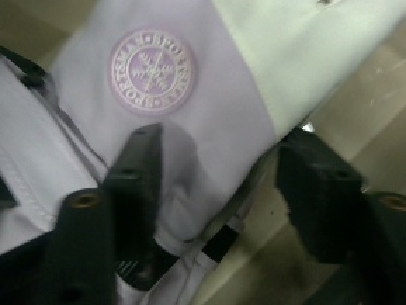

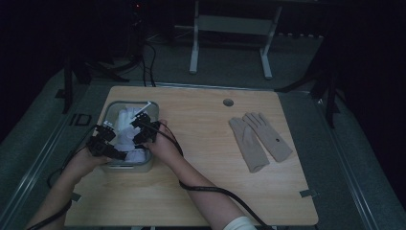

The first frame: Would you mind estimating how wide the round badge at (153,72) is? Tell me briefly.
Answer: Around 28 mm across.
